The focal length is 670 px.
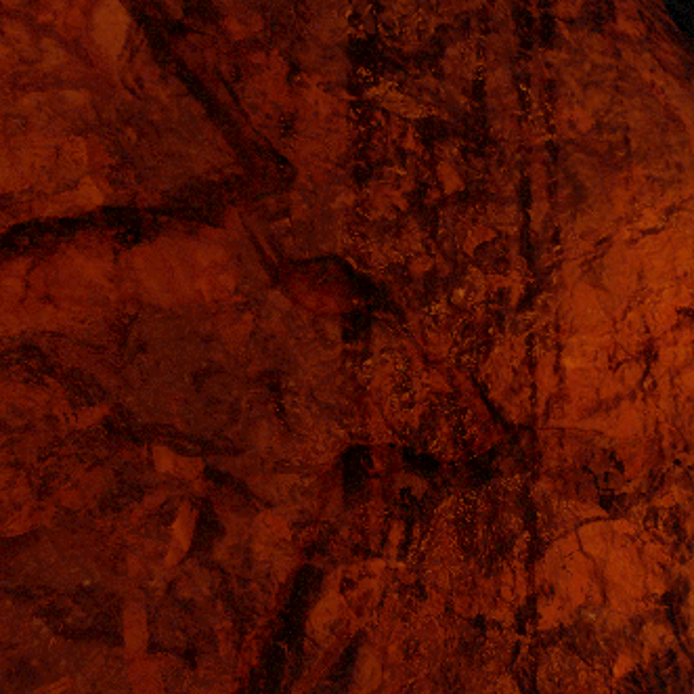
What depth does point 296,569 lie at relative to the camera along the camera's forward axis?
166 centimetres

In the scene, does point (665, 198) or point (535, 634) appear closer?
point (535, 634)

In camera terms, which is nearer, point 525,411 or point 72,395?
point 72,395

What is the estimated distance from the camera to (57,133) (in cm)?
161

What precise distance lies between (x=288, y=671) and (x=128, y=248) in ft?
3.49

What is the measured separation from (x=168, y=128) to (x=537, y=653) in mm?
1580

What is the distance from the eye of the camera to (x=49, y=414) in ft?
5.09

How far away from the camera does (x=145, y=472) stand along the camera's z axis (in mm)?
1586

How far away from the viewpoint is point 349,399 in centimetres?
173

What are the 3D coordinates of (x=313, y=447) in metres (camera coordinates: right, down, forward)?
(-0.08, 0.25, 1.70)

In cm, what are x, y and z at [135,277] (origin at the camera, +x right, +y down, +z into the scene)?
(-50, -17, 160)

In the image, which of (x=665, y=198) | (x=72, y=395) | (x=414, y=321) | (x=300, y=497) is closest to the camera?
(x=72, y=395)

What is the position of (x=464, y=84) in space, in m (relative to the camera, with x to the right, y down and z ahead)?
(0.35, -0.79, 1.97)

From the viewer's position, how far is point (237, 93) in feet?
5.72

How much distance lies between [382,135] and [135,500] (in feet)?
3.79

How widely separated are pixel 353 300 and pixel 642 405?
2.87 feet

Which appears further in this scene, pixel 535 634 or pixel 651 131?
pixel 651 131

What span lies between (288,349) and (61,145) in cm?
72

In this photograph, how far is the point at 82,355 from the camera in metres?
1.57

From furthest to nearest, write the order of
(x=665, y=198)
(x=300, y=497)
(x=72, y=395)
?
(x=665, y=198)
(x=300, y=497)
(x=72, y=395)

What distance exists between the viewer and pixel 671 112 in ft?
7.22

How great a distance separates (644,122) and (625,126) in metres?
0.07

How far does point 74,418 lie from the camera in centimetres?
157
